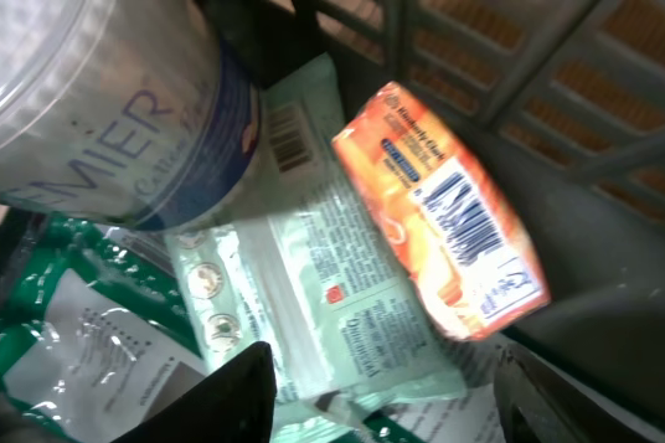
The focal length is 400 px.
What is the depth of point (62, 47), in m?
0.07
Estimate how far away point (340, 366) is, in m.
0.14
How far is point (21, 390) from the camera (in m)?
0.16
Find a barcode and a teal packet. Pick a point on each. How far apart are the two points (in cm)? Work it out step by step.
Barcode: pixel (285, 138), depth ~ 14.6 cm
Teal packet: pixel (89, 357), depth ~ 15.9 cm
Offset across the image ~ 11.8 cm
Depth offset = 15.9 - 14.6 = 1.3 cm
Distance = sqrt(offset across the image**2 + depth offset**2) = sqrt(11.8**2 + 1.3**2) = 11.9 cm
